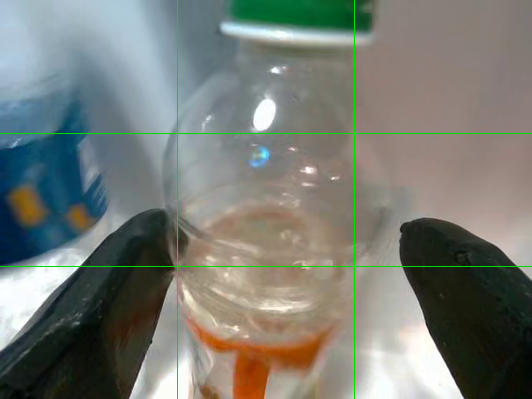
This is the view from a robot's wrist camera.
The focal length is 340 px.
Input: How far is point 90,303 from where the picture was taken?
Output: Roughly 5.9 cm
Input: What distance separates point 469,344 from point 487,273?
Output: Roughly 1.5 cm
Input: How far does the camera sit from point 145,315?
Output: Roughly 7.8 cm
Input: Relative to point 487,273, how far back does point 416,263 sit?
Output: Roughly 2.1 cm
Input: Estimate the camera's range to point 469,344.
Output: Roughly 6.8 cm
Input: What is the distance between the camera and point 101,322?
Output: Roughly 6.0 cm
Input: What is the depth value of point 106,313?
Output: Roughly 6.1 cm
